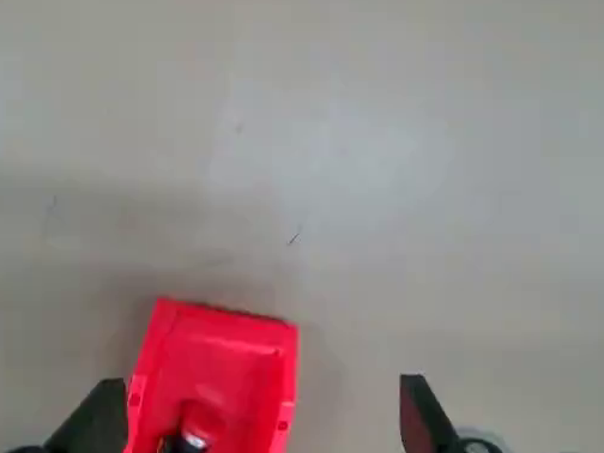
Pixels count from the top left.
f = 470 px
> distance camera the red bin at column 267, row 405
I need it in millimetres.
357 millimetres
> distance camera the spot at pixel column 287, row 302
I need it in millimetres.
390 millimetres
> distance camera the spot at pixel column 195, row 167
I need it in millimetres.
367 millimetres
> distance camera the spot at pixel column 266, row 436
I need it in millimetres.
337 millimetres
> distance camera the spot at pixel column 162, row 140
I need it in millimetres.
361 millimetres
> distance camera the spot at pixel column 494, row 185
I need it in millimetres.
401 millimetres
